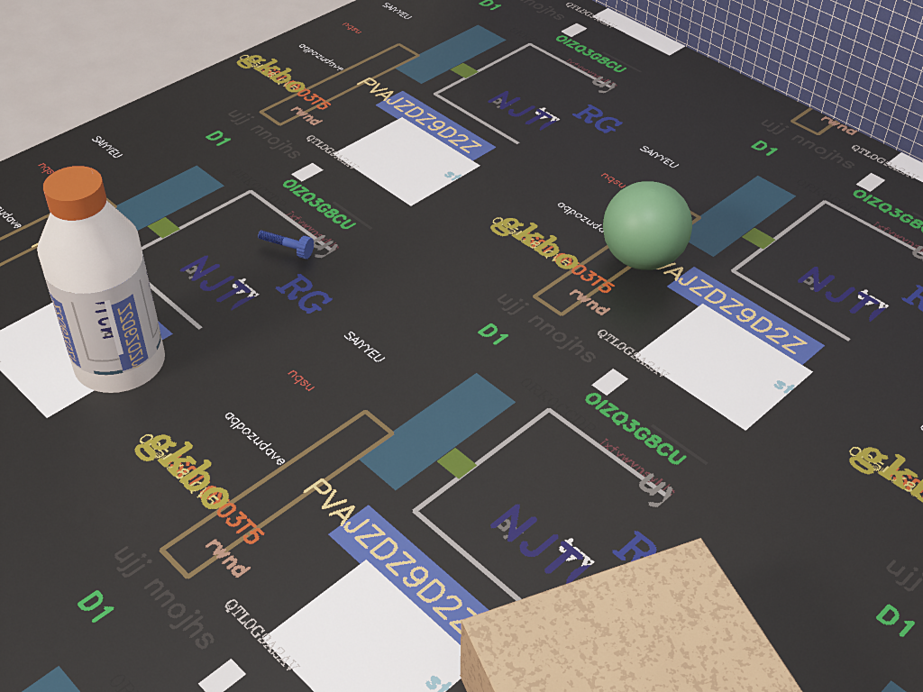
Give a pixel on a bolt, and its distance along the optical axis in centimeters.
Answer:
[299, 245], 79.0 centimeters

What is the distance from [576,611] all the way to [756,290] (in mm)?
310

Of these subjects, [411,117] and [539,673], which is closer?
[539,673]

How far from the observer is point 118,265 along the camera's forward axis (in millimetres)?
655

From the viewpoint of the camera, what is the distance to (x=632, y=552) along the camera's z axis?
63.7cm

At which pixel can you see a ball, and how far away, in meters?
(647,225), 0.755 meters

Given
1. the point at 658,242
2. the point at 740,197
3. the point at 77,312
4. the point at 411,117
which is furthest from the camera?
the point at 411,117

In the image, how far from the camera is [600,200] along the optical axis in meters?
0.847

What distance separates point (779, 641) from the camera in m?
0.601

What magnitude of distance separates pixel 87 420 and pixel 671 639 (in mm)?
355

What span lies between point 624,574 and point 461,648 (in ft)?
0.271

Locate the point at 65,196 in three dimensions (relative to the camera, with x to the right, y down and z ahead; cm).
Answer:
(-20.5, -7.7, 63.0)

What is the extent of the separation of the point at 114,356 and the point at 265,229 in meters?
0.166

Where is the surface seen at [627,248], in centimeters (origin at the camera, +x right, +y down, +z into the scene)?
(10.4, -6.1, 76.5)

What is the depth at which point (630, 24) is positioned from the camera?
1.015 metres

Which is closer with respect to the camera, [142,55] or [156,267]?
[156,267]

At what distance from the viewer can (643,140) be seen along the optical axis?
0.898m

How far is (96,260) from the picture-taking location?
648 mm

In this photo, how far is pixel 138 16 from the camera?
8.938 ft
